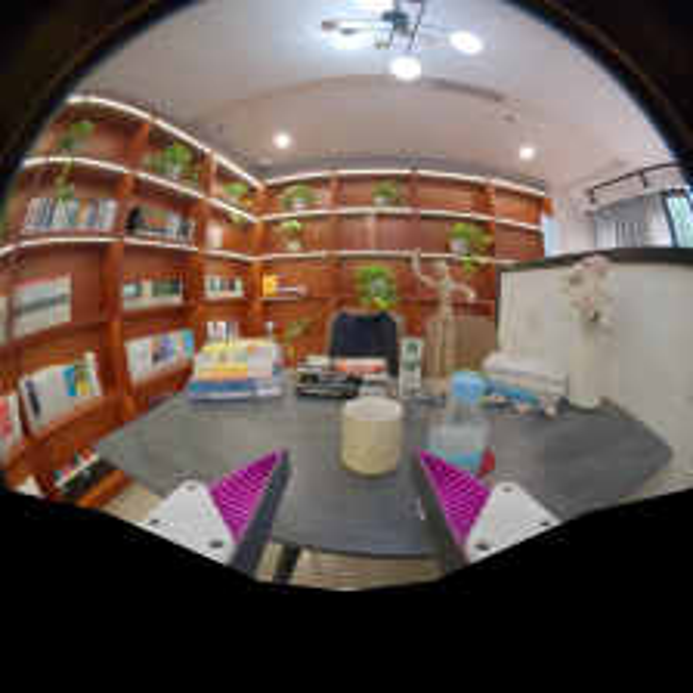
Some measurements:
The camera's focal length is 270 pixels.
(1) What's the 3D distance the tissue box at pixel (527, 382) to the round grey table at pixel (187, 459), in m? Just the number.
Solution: 0.72
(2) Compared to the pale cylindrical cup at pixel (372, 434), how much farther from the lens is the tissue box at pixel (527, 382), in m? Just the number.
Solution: 0.21
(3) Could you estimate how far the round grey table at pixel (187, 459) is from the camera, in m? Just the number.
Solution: 0.33
